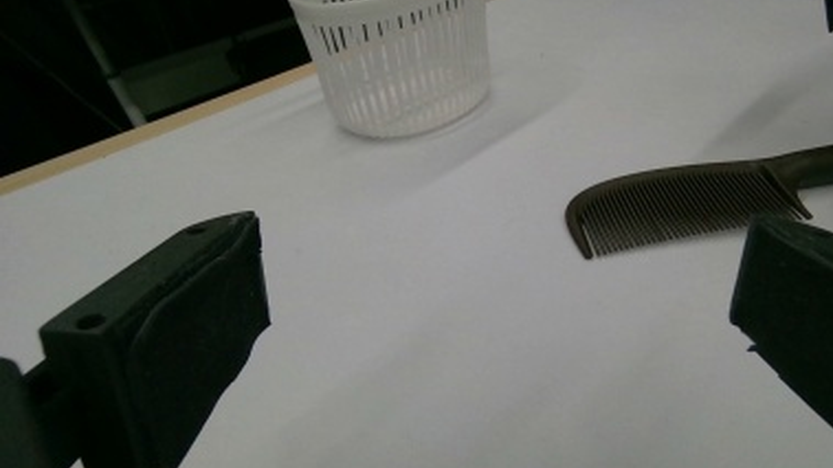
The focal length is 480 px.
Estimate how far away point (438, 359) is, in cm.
18.9
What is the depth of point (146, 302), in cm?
6.2
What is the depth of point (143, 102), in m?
1.452
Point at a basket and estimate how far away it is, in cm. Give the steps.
Position in the image: (396, 49)
Edge pixels: (308, 51), (486, 51)
Apparent size = 486 − 308 = 178 px
True size ≈ 12.1 cm
Depth = focal length × true size / apparent size = 480 × 12.1 / 178 = 32.6 cm
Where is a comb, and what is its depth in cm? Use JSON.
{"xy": [680, 201], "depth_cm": 24.2}
